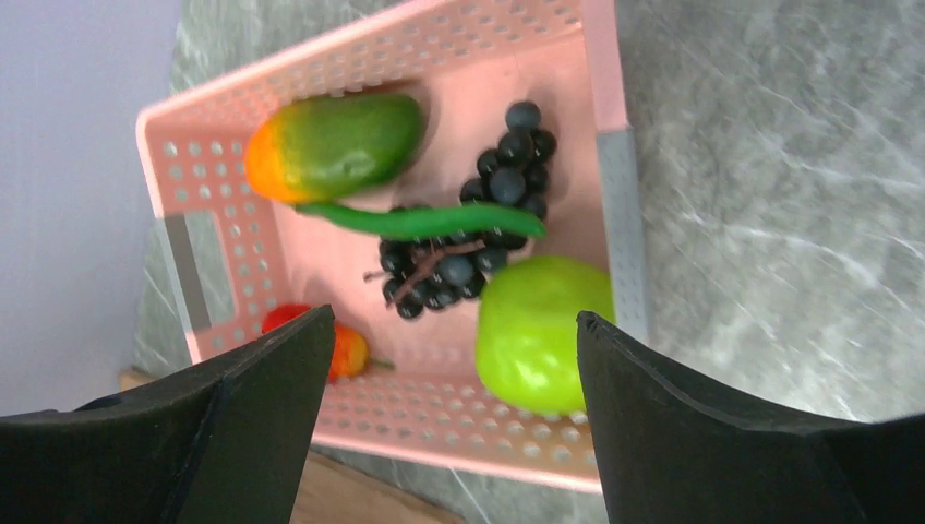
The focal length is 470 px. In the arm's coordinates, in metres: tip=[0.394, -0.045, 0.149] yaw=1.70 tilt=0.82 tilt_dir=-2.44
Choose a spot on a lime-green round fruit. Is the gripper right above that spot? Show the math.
Lime-green round fruit: at (538, 294)
Spot straight below the gripper: (542, 271)
Offset right in the picture: about 0.001 m
Offset up in the picture: about -0.008 m
Picture right, in the arm's axes = (cos(yaw), sin(yaw)) = (cos(1.70), sin(1.70)) = (-0.129, 0.992)
Picture up, in the arm's axes = (-sin(yaw), cos(yaw)) = (-0.992, -0.129)
Move = offset right * picture right + offset up * picture up = 0.001 * (-0.129, 0.992) + (-0.008) * (-0.992, -0.129) = (0.008, 0.002) m
New position = tip + move = (0.394, -0.045) + (0.008, 0.002) = (0.402, -0.043) m
Length of the move = sqrt(0.008^2 + 0.002^2) = 0.008 m
Lined up (within 0.02 m)? 0.008 < 0.02, so yes
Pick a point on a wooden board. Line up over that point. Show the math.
Wooden board: at (341, 497)
Spot straight below the gripper: (542, 271)
Offset right in the picture: about -0.189 m
Offset up in the picture: about -0.225 m
Picture right, in the arm's axes = (cos(yaw), sin(yaw)) = (cos(1.70), sin(1.70)) = (-0.129, 0.992)
Picture up, in the arm's axes = (-sin(yaw), cos(yaw)) = (-0.992, -0.129)
Move = offset right * picture right + offset up * picture up = -0.189 * (-0.129, 0.992) + (-0.225) * (-0.992, -0.129) = (0.248, -0.158) m
New position = tip + move = (0.394, -0.045) + (0.248, -0.158) = (0.642, -0.203) m
Length of the move = sqrt(0.248^2 + (-0.158)^2) = 0.294 m
Lined up already (within 0.02 m)? 0.294 >= 0.02, so no
